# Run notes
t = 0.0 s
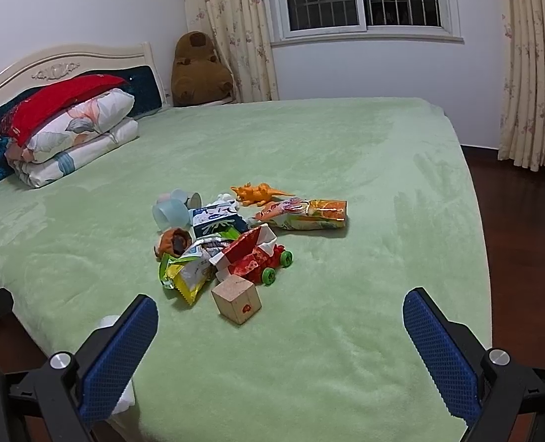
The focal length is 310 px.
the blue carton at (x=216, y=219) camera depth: 438 millimetres
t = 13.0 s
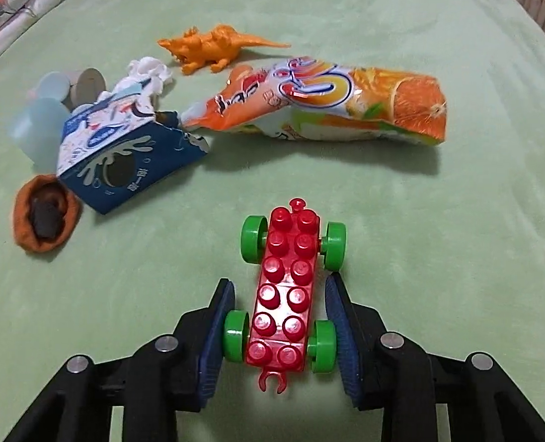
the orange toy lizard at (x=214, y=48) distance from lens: 239 millimetres
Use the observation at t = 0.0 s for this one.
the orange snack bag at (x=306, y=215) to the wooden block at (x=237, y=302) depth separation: 136 millimetres
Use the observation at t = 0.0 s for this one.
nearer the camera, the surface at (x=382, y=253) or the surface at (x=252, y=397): the surface at (x=252, y=397)
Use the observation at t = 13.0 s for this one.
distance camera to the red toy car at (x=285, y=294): 102 millimetres
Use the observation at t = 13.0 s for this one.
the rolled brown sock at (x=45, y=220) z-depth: 157 millimetres
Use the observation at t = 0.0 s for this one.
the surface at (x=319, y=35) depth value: 2094 millimetres
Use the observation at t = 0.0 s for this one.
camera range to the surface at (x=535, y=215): 1225 millimetres
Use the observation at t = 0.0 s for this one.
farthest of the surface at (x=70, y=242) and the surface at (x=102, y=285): the surface at (x=70, y=242)
